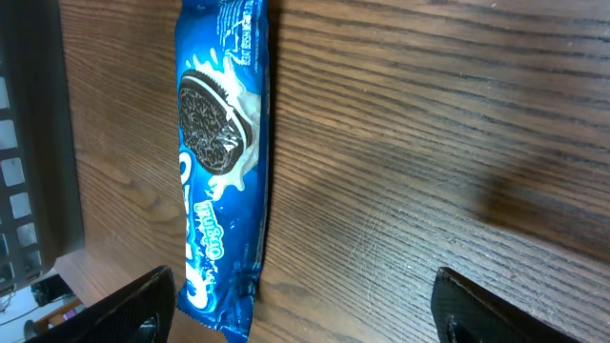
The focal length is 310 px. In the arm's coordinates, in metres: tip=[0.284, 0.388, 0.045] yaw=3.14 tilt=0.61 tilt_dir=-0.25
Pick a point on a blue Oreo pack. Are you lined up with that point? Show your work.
Blue Oreo pack: at (221, 27)
Where the gripper would land if lowered straight down: (370, 220)
Offset right in the picture ≈ -0.061 m
Offset up in the picture ≈ 0.082 m
Picture right, in the arm's axes = (cos(yaw), sin(yaw)) = (cos(3.14), sin(3.14)) = (-1.000, 0.002)
Picture up, in the arm's axes = (-sin(yaw), cos(yaw)) = (-0.002, -1.000)
Move = offset right × picture right + offset up × picture up = -0.061 × (-1.000, 0.002) + 0.082 × (-0.002, -1.000) = (0.061, -0.082) m
Target = tip + move = (0.284, 0.388) + (0.061, -0.082) = (0.345, 0.306) m
Distance to move = √(0.061² + (-0.082)²) = 0.102 m
Lined up (within 0.02 m)? 0.102 ≥ 0.02, so no
